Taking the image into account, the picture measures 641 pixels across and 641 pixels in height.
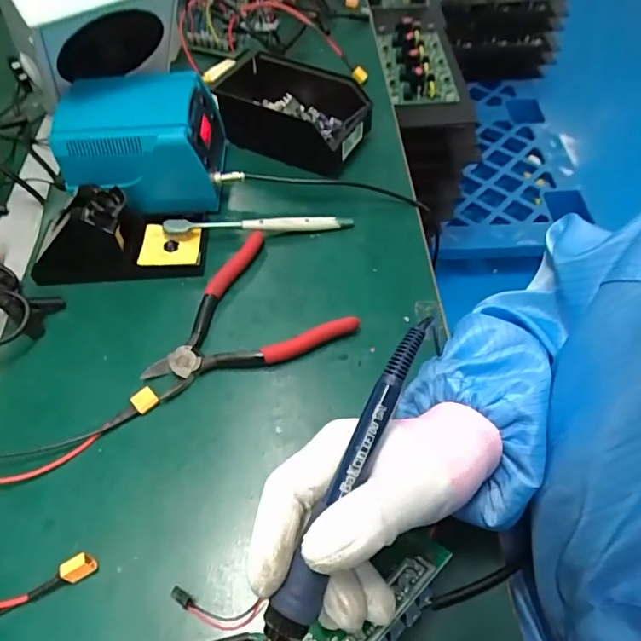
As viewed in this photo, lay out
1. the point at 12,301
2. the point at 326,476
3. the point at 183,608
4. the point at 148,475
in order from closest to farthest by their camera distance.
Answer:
the point at 326,476
the point at 183,608
the point at 148,475
the point at 12,301

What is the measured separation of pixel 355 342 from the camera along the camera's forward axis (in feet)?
1.428

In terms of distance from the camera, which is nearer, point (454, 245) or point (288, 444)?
point (288, 444)

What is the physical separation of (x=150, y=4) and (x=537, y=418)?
517mm

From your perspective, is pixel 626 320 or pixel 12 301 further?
pixel 12 301

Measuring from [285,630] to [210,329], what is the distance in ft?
0.927

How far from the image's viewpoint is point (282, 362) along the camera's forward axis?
421 millimetres

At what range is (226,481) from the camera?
37.0 cm

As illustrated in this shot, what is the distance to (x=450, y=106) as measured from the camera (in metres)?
1.042

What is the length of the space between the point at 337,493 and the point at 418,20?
133.3 cm

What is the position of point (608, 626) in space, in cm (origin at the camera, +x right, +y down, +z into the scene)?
(13.8, 14.6, 24.0)

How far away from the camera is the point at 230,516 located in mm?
354

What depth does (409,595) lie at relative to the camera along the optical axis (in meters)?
0.256

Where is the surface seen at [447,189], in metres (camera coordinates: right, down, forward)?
(0.293, -0.303, 1.164)

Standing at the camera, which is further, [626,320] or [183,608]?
[183,608]

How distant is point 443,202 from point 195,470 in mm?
977

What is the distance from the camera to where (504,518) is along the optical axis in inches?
10.70

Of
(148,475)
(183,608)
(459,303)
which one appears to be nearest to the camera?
(183,608)

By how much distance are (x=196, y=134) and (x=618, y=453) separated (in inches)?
17.20

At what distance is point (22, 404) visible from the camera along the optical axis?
40.8 cm

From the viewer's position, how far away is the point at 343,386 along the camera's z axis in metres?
0.417

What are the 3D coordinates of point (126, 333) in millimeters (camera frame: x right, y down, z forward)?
(-175, 12, 453)

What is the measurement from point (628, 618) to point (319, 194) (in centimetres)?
43.6
